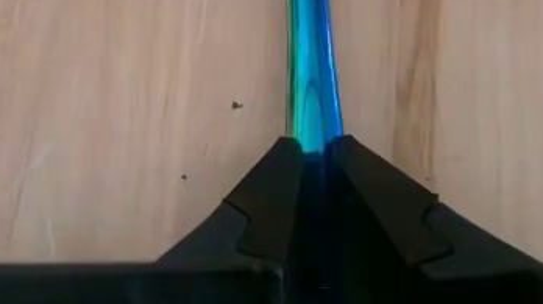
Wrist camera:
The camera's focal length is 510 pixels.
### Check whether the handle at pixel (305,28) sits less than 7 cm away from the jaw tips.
Yes.

